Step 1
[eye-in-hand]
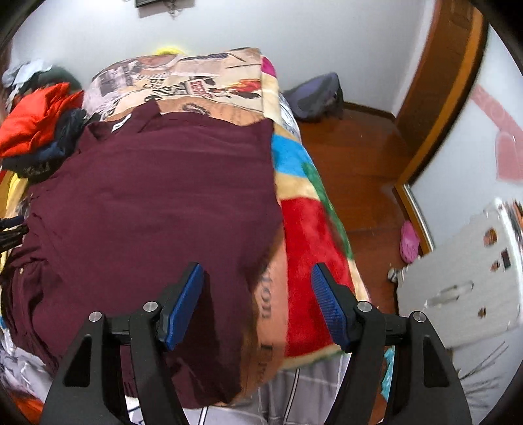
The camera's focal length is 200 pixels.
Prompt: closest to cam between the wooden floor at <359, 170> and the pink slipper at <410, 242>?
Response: The pink slipper

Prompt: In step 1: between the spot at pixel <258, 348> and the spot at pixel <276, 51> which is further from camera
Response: The spot at pixel <276, 51>

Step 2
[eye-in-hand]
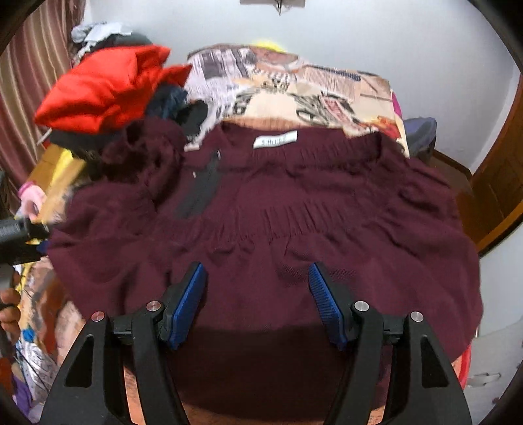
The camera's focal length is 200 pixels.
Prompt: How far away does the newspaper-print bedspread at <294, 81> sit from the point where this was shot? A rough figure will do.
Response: 49 cm

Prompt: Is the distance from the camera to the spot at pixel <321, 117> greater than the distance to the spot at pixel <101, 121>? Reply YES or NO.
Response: YES

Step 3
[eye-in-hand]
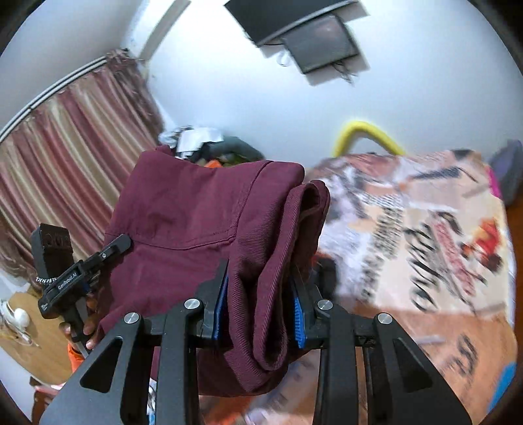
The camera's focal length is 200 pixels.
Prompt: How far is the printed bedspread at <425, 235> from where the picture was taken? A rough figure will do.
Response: 38 cm

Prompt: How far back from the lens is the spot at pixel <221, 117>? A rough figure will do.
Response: 160 cm

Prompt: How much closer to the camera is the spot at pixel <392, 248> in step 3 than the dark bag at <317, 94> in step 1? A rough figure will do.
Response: 77 cm

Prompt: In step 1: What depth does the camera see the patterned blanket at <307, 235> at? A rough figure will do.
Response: 20 cm

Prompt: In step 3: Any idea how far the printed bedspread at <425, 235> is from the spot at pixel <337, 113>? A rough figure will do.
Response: 104 cm

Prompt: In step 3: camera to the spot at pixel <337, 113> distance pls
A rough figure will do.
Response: 112 cm

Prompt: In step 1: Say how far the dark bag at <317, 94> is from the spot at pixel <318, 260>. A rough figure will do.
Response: 136 cm

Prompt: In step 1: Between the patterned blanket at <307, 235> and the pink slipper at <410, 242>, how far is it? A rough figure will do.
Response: 91 cm

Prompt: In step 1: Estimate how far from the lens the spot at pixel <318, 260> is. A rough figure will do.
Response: 19 cm

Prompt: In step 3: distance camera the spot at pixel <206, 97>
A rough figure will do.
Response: 149 cm

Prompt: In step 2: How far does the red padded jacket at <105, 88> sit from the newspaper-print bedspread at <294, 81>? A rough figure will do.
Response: 50 cm

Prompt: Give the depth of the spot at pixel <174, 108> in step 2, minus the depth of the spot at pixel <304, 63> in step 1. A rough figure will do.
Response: -85 cm

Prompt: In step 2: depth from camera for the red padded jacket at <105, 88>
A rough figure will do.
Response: 18 cm

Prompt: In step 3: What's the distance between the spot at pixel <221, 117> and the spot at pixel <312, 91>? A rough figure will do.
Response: 84 cm

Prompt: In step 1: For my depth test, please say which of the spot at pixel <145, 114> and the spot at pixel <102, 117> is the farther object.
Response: The spot at pixel <102, 117>

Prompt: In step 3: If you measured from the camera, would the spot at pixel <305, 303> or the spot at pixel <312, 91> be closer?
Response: The spot at pixel <305, 303>

